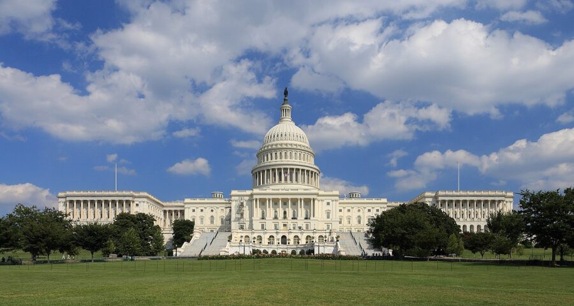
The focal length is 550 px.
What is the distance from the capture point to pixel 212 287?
119 ft

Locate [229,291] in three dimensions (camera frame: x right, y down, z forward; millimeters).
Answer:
(-3570, 8580, 33875)

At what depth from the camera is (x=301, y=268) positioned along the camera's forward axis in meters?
63.2

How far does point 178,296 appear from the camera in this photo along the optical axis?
103 feet

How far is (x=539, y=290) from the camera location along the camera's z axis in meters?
35.8

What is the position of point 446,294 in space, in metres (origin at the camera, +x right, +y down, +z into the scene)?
(9.73, 8.60, 33.34)

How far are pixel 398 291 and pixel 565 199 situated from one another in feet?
148

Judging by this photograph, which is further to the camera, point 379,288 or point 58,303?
point 379,288

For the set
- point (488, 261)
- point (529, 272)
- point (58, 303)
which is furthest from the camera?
point (488, 261)

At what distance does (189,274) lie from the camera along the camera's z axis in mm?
51750

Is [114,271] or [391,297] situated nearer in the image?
[391,297]

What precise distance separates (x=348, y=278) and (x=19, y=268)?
40.9m

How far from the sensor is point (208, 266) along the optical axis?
6738 centimetres

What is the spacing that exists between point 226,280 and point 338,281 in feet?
28.4

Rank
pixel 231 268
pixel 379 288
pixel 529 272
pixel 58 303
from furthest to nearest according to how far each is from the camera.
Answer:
pixel 231 268, pixel 529 272, pixel 379 288, pixel 58 303

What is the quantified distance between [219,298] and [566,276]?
110 ft

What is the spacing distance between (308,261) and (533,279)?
3944 centimetres

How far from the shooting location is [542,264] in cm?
6700

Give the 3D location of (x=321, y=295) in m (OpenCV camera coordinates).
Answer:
(2.00, 8.34, 32.06)

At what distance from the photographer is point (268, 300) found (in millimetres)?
29781

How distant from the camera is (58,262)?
79.5 metres

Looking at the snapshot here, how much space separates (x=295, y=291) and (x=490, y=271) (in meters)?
29.8
